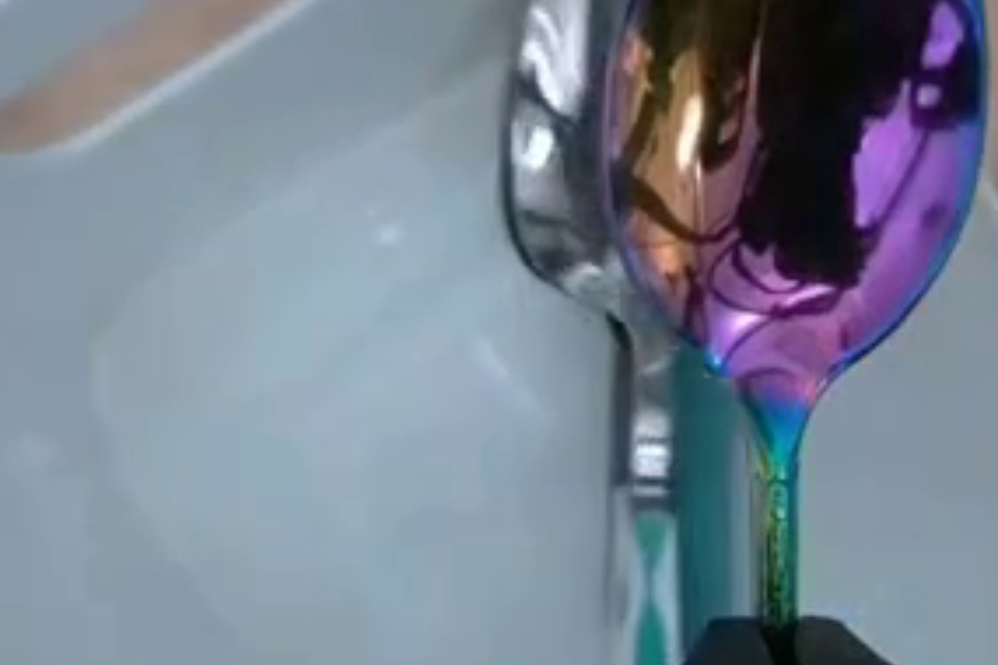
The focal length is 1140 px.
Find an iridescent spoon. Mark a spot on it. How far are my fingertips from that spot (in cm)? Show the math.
Where the fingertips would meet: at (762, 658), depth ≈ 11.0 cm
Iridescent spoon: at (800, 47), depth ≈ 9.0 cm
Forward = object depth - fingertip depth = 9.0 - 11.0 = -2.0 cm
Right of the fingertips ≈ 0.1 cm
Down from the fingertips ≈ -5.2 cm
Total distance = √(forward² + right² + down²) = √((-2.0)² + 0.1² + (-5.2)²) = 5.6 cm
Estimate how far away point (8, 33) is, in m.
0.177
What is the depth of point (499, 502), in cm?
18.1
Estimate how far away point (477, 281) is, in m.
0.177
